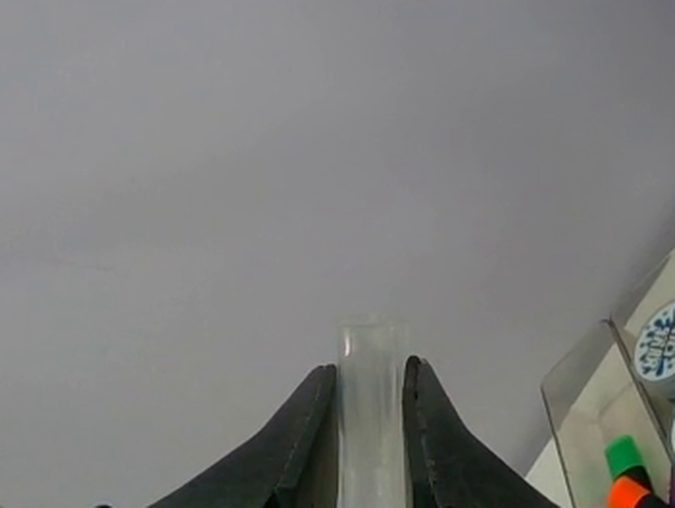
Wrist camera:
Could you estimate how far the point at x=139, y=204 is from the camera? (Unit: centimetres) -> 58.6
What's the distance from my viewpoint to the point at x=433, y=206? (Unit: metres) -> 0.624
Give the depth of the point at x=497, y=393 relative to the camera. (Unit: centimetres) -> 65.1
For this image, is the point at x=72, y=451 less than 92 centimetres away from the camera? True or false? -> True.
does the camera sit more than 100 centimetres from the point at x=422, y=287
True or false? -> False.
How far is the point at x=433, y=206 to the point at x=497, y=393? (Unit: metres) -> 0.173
